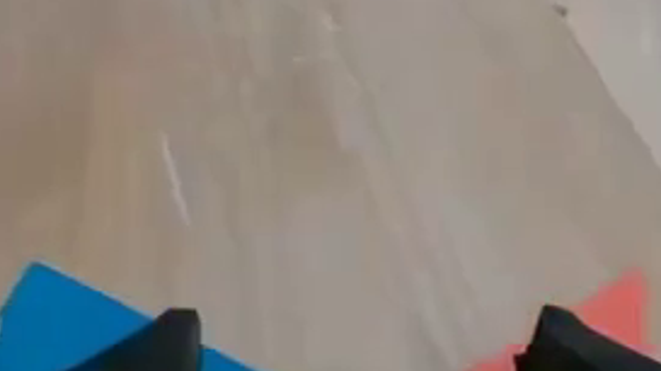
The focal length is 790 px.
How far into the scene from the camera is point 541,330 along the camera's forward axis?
0.101 meters

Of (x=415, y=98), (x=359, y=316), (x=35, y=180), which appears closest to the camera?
(x=359, y=316)

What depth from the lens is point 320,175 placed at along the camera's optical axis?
19.4 centimetres

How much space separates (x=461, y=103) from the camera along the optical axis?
212mm

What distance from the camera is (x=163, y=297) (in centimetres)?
16.9

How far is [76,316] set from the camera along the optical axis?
0.456 ft

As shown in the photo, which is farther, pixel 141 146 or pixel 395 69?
pixel 395 69

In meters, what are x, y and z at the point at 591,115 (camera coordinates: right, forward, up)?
(0.068, 0.209, 0.018)

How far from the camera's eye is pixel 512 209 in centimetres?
18.6

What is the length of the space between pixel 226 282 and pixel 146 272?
0.018m

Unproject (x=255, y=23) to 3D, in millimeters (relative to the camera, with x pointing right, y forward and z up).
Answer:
(-23, 239, 49)

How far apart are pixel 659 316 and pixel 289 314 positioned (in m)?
0.077

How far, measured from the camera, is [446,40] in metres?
0.232

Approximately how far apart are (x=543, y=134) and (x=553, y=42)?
0.133 ft

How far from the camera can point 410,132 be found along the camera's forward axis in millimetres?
205

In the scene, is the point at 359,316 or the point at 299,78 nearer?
the point at 359,316

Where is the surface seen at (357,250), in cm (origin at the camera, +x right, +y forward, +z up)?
(0.6, 17.7, -1.5)

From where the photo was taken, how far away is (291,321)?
0.538 feet

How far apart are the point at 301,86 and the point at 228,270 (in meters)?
0.066

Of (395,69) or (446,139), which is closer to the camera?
(446,139)

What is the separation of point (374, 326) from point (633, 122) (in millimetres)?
93

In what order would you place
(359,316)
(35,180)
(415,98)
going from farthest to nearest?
(415,98), (35,180), (359,316)

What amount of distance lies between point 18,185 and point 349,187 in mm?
82
